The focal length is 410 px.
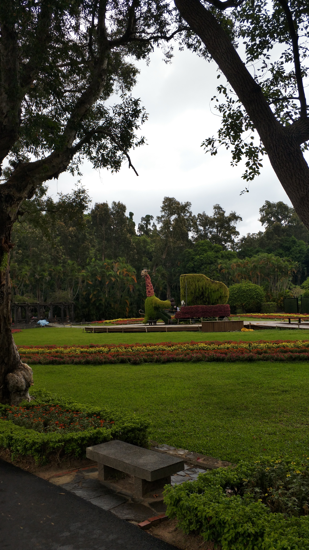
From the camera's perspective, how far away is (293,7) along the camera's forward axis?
4.62 metres

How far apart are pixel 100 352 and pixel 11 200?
24.3 ft

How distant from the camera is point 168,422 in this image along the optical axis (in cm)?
597

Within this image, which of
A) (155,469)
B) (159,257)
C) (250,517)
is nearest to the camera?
(250,517)

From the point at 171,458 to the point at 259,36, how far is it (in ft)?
16.9

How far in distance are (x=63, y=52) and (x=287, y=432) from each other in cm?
745

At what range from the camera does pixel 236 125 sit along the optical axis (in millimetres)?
5531

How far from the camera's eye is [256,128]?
3.54 metres

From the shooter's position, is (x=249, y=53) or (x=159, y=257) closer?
(x=249, y=53)

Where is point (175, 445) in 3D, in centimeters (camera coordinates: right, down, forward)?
(26, 208, 496)

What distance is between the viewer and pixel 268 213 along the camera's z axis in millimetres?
60812

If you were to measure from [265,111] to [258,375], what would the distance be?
6.76 m

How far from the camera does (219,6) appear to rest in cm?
446

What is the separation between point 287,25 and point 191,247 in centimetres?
4746

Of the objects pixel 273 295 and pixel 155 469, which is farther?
pixel 273 295

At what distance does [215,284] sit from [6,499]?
21382mm

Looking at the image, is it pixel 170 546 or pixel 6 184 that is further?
pixel 6 184

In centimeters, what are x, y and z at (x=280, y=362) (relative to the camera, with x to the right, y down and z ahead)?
(325, 226, 1053)

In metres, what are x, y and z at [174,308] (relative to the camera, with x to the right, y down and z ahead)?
(1.40, 2.31, 28.38)

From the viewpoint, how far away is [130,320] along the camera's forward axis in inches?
1199

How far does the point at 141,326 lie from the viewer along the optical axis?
23642 mm

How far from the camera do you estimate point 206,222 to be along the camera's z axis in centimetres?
5523

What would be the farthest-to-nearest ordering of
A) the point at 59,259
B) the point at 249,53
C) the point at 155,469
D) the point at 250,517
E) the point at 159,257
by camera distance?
the point at 159,257 → the point at 59,259 → the point at 249,53 → the point at 155,469 → the point at 250,517
